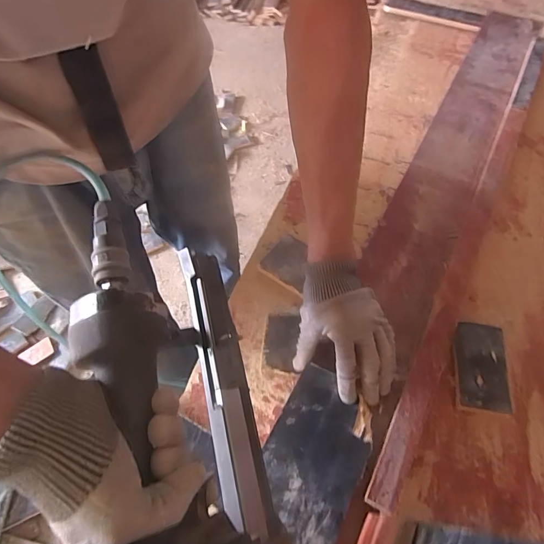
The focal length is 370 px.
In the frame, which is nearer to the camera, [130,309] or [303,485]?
[130,309]

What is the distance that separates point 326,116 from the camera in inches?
13.58

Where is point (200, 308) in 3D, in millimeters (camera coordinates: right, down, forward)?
(-72, 37, 386)

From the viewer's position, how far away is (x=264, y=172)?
5.064ft

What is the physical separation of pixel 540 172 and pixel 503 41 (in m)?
0.365

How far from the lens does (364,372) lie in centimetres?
42.9

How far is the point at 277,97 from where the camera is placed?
5.779 feet

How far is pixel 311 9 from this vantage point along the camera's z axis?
28.2 centimetres

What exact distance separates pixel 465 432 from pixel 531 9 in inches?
41.15

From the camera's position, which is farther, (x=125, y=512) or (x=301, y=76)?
(x=301, y=76)

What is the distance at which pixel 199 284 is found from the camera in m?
0.394

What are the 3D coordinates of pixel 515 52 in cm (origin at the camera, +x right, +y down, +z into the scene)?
(51.6, -46.5, 75.6)

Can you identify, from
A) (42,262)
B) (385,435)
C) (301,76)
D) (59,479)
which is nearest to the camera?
(59,479)

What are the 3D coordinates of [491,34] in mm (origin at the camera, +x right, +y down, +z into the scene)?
(487, -528, 794)

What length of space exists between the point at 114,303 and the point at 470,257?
472mm

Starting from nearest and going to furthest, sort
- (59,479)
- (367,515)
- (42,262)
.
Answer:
1. (59,479)
2. (367,515)
3. (42,262)

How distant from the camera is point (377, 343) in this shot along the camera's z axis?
1.423 ft

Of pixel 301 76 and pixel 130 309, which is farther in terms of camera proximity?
pixel 301 76

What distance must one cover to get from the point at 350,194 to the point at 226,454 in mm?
288

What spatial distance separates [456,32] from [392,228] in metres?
0.640

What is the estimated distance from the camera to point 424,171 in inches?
24.74

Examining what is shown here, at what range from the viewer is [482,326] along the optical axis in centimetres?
49.1

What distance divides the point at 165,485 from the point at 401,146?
0.662 metres
